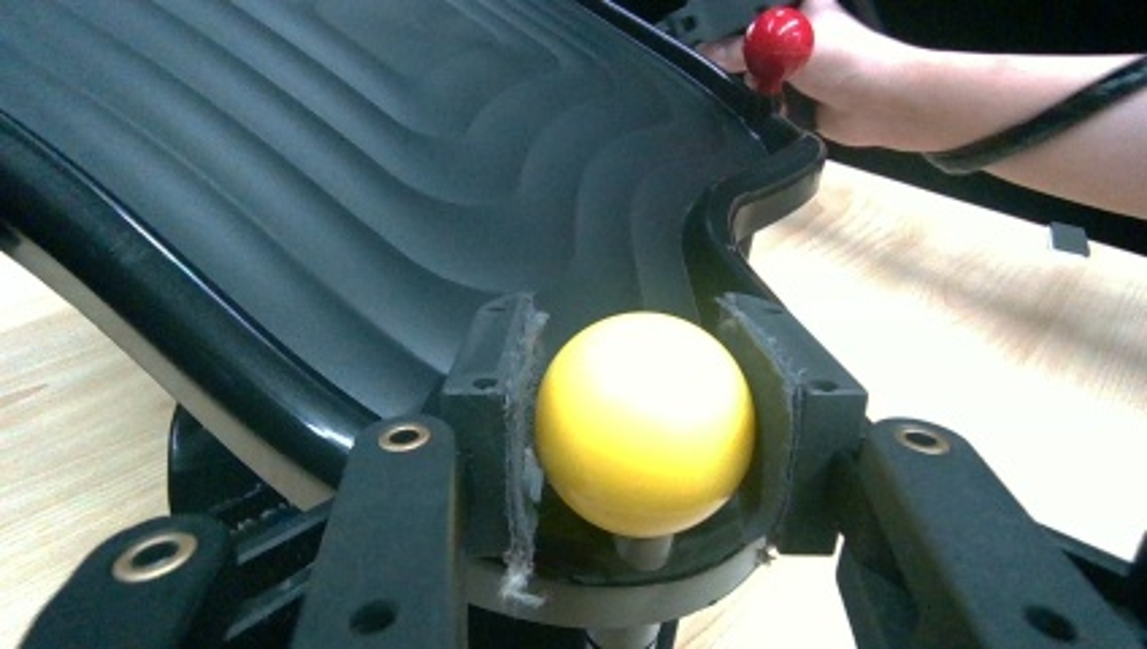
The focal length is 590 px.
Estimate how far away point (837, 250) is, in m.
0.402
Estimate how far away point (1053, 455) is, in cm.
26.0
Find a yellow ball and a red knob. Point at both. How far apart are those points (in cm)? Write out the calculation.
Yellow ball: at (642, 431), depth ≈ 7.8 cm
Red knob: at (777, 36), depth ≈ 26.7 cm
Gap in the image plane ≈ 16.9 cm
Depth gap = 26.7 − 7.8 = 18.9 cm
Straight-line distance = √(gap in the image plane² + depth gap²) = √(16.9² + 18.9²) = 25.4 cm
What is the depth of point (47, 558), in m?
0.211
